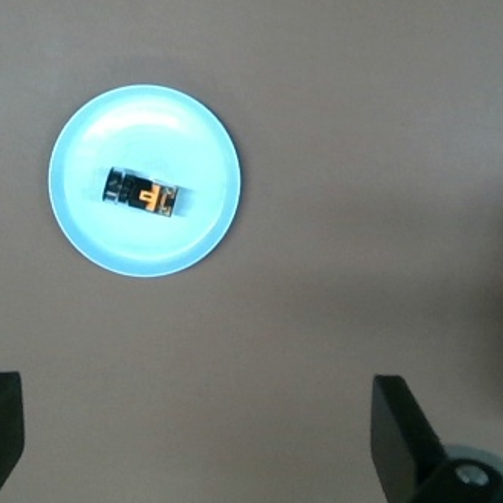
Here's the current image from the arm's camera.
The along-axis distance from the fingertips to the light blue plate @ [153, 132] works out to 42.7 centimetres.
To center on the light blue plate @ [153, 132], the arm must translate left.
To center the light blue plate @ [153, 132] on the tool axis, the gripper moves 7.0 centimetres left and 7.6 centimetres up.
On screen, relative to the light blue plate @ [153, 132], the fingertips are lower.
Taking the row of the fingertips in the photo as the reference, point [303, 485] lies below it.
